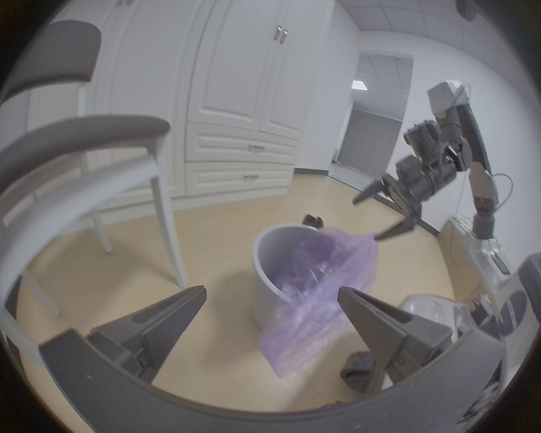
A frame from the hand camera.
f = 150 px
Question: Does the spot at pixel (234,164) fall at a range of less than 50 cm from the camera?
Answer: No.

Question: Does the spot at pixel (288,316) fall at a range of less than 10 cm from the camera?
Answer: No.

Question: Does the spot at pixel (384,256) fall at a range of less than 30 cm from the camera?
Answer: No.

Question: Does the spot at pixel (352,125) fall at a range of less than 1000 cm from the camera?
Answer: Yes.

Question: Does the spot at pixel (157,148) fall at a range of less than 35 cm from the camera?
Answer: Yes.

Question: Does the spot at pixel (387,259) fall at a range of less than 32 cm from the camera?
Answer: No.

